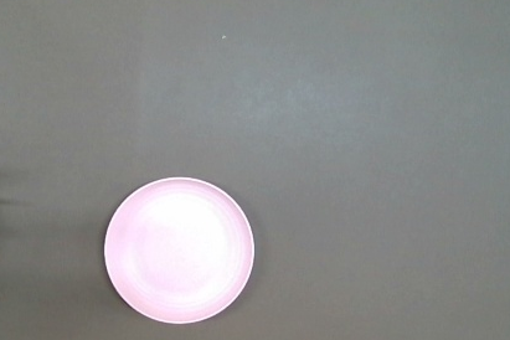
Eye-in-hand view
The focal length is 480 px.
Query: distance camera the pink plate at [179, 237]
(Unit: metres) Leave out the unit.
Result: 0.647
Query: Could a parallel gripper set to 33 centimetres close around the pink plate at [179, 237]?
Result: Yes
